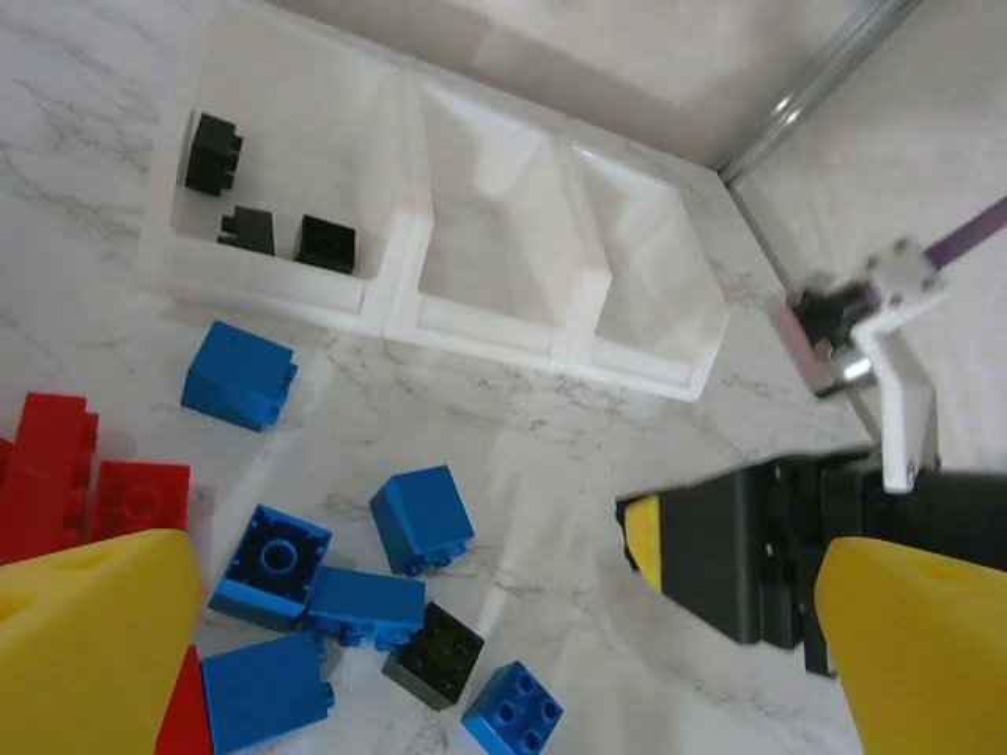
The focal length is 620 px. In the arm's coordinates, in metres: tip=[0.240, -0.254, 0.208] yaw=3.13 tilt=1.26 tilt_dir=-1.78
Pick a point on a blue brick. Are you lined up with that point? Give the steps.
Blue brick: at (268, 691)
Going straight down, the gripper lands at: (258, 727)
Error right in the picture ≈ 0.000 m
Error up in the picture ≈ 0.011 m
Picture right, in the arm's axes = (cos(yaw), sin(yaw)) = (cos(3.13), sin(3.13)) = (-1.000, 0.012)
Picture up, in the arm's axes = (-sin(yaw), cos(yaw)) = (-0.012, -1.000)
Move = error right × picture right + error up × picture up = 0.000 × (-1.000, 0.012) + 0.011 × (-0.012, -1.000) = (0.000, -0.011) m
Goal = tip + move = (0.240, -0.254) + (0.000, -0.011) = (0.240, -0.265) m
Distance to move = √(0.000² + (-0.011)²) = 0.011 m
Lined up (within 0.02 m)? 0.011 < 0.02, so yes
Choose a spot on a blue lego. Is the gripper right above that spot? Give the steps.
Blue lego: at (239, 378)
Going straight down, the gripper lands at: (258, 727)
Error right in the picture ≈ -0.044 m
Error up in the picture ≈ 0.134 m
Picture right, in the arm's axes = (cos(yaw), sin(yaw)) = (cos(3.13), sin(3.13)) = (-1.000, 0.012)
Picture up, in the arm's axes = (-sin(yaw), cos(yaw)) = (-0.012, -1.000)
Move = error right × picture right + error up × picture up = -0.044 × (-1.000, 0.012) + 0.134 × (-0.012, -1.000) = (0.042, -0.135) m
Goal = tip + move = (0.240, -0.254) + (0.042, -0.135) = (0.282, -0.389) m
Distance to move = √(0.042² + (-0.135)²) = 0.141 m
Lined up (within 0.02 m)? 0.141 ≥ 0.02, so no
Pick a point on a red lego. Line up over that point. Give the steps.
Red lego: at (142, 496)
Going straight down, the gripper lands at: (258, 727)
Error right in the picture ≈ -0.062 m
Error up in the picture ≈ 0.074 m
Picture right, in the arm's axes = (cos(yaw), sin(yaw)) = (cos(3.13), sin(3.13)) = (-1.000, 0.012)
Picture up, in the arm's axes = (-sin(yaw), cos(yaw)) = (-0.012, -1.000)
Move = error right × picture right + error up × picture up = -0.062 × (-1.000, 0.012) + 0.074 × (-0.012, -1.000) = (0.061, -0.075) m
Goal = tip + move = (0.240, -0.254) + (0.061, -0.075) = (0.301, -0.329) m
Distance to move = √(0.061² + (-0.075)²) = 0.097 m
Lined up before moving (within 0.02 m)? 0.097 ≥ 0.02, so no
